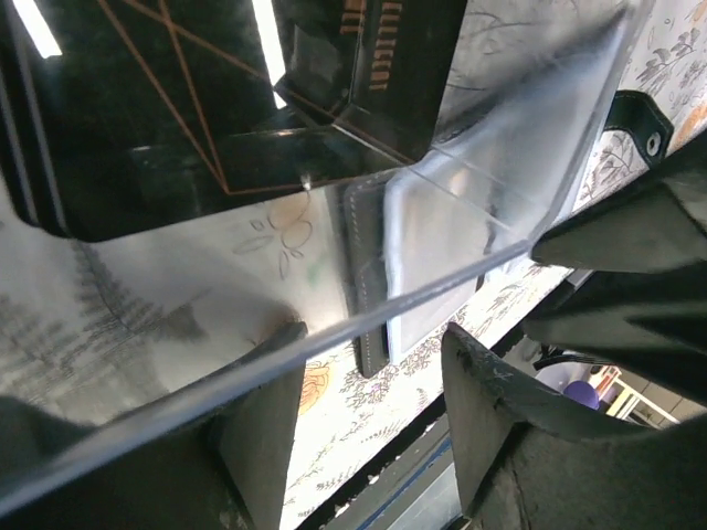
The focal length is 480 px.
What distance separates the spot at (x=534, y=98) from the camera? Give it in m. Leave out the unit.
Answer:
0.174
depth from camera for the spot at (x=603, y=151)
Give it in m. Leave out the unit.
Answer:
0.257
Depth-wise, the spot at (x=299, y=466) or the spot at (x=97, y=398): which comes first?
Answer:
spot at (x=97, y=398)
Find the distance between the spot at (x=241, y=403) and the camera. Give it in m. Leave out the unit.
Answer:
0.082
